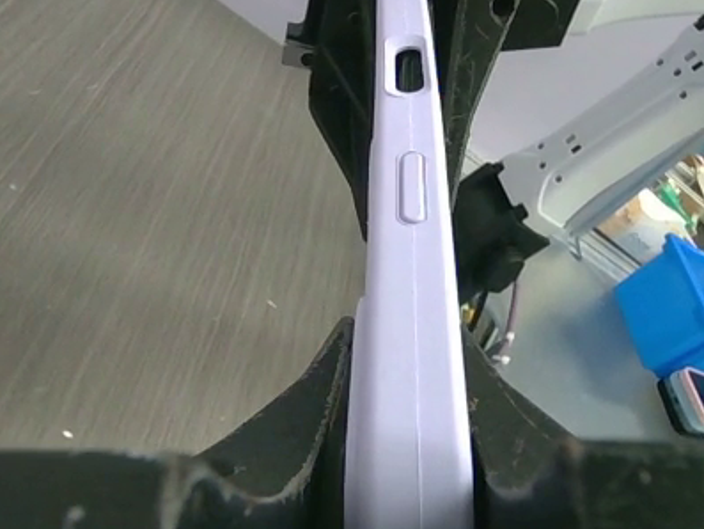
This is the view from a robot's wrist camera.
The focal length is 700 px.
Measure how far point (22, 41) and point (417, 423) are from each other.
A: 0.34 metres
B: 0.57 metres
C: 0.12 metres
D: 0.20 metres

B

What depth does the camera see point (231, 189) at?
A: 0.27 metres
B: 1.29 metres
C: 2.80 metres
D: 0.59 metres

D

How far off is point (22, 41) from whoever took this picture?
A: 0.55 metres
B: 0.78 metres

A

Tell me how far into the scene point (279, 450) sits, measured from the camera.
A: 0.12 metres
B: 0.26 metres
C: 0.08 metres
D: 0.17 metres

C

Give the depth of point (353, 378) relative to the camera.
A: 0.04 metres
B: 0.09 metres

B

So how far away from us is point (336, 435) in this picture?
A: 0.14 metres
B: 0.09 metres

B

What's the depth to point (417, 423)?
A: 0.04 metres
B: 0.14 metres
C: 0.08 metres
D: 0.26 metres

C

